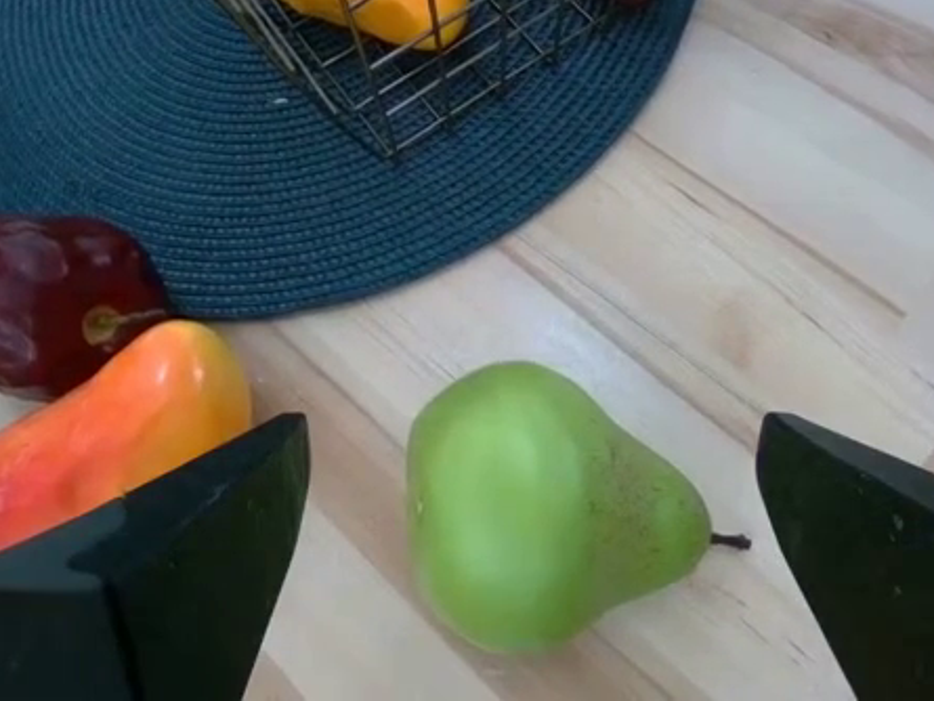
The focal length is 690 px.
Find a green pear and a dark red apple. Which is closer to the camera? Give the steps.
Green pear: pixel (557, 513), depth ≈ 15.9 cm
Dark red apple: pixel (38, 292), depth ≈ 21.1 cm
Compare the depths: 15.9 < 21.1
Answer: green pear
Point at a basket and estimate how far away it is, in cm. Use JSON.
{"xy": [557, 11], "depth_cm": 26.5}
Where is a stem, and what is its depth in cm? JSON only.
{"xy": [739, 542], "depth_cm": 20.8}
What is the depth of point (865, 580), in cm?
8.1
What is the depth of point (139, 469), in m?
0.196
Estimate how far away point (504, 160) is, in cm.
26.4
